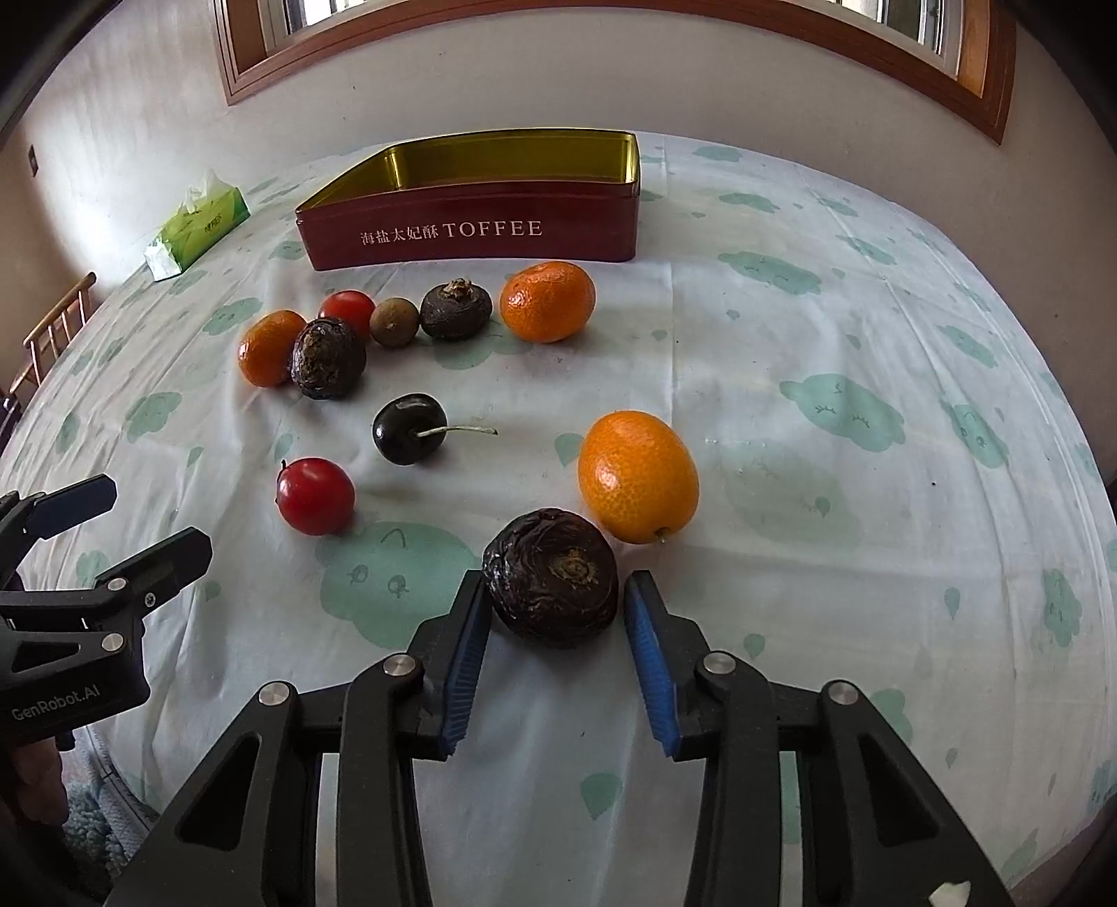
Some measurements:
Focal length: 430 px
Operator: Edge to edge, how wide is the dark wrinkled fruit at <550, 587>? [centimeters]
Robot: Roughly 3.4 centimeters
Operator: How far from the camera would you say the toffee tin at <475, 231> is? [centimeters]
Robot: Roughly 22.7 centimeters
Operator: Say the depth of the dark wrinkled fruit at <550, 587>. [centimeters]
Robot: Roughly 10.3 centimeters
